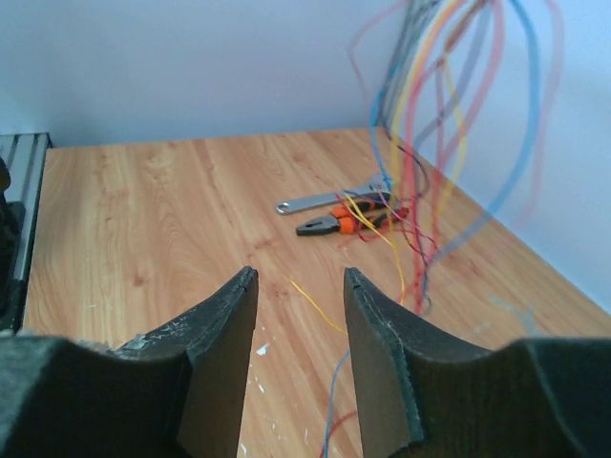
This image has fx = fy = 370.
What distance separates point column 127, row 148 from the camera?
26.3 in.
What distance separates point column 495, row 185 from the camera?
27.0 in.
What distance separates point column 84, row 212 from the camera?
20.7 in.
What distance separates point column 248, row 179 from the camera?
25.5 in.
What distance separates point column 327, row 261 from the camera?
20.5 in.
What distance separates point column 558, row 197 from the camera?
23.0 in.
